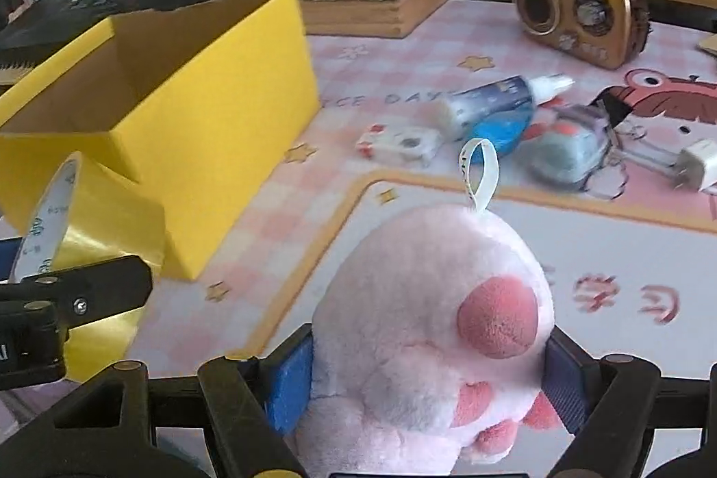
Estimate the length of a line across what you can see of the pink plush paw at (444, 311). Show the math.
True size ≈ 5.9 cm
Edge pixels: (312, 318), (553, 306)
Size in pixels = √((553 − 312)² + (318 − 306)²) = 241 px
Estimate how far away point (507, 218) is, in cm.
32.1
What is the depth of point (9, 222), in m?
0.352
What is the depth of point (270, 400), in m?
0.094
